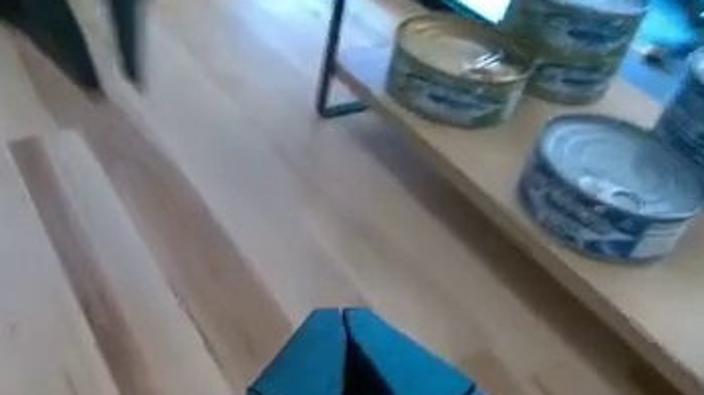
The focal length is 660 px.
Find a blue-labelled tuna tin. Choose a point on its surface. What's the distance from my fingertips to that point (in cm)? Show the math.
Where the fingertips would meet: at (352, 335), depth ≈ 10.9 cm
Blue-labelled tuna tin: at (612, 194), depth ≈ 30.6 cm
Forward = object depth − fingertip depth = 30.6 − 10.9 = 19.7 cm
Right of the fingertips ≈ 14.0 cm
Down from the fingertips ≈ -3.2 cm
Total distance = √(forward² + right² + down²) = √(19.7² + 14.0² + (-3.2)²) = 24.4 cm
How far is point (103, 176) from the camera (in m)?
0.385
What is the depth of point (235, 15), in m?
0.572
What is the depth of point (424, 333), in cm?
32.8
